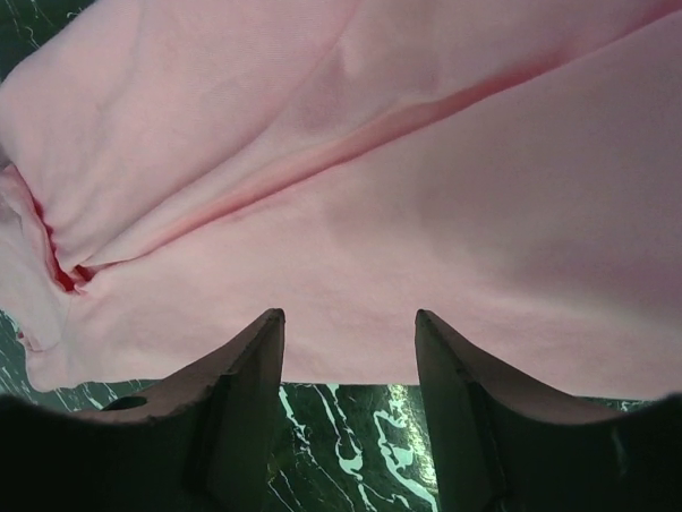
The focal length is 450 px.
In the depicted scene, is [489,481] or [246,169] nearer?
[489,481]

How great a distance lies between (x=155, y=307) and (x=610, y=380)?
0.265 m

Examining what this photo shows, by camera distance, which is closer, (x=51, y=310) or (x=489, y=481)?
(x=489, y=481)

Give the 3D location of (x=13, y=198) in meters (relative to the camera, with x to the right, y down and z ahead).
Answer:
(-0.243, -0.042, 0.332)

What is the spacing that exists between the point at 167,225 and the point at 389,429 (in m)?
0.164

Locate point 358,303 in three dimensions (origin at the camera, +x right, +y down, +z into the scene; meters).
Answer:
(0.008, 0.022, 0.207)

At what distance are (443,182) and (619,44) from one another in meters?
0.063

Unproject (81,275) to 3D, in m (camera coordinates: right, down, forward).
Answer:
(-0.194, 0.015, 0.333)

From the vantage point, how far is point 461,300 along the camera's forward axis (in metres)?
0.178

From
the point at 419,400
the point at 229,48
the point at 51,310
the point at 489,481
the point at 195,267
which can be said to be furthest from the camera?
the point at 51,310

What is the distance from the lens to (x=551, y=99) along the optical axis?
0.417ft

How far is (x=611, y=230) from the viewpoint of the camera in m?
0.137

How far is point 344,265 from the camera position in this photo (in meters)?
0.199

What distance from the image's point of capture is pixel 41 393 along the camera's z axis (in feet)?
1.927

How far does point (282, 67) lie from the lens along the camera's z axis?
16.6cm

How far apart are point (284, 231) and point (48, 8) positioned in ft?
0.543

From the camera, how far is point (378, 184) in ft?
0.550

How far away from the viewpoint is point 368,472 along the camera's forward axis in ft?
0.899

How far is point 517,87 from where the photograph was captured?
0.420ft

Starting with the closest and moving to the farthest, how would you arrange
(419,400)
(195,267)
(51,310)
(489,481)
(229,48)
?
(489,481) < (229,48) < (419,400) < (195,267) < (51,310)

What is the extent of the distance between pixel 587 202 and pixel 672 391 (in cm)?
7.2

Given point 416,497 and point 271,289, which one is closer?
point 271,289

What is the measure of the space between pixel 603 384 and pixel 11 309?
507 mm
